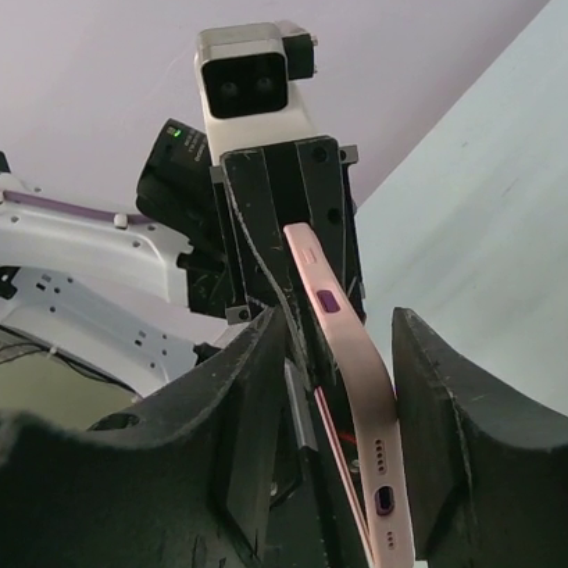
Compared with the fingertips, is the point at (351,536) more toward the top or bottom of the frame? The point at (351,536) is closer to the bottom edge than the fingertips.
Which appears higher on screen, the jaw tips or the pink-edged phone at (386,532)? The jaw tips are higher in the frame.
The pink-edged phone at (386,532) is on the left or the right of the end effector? Should be right.
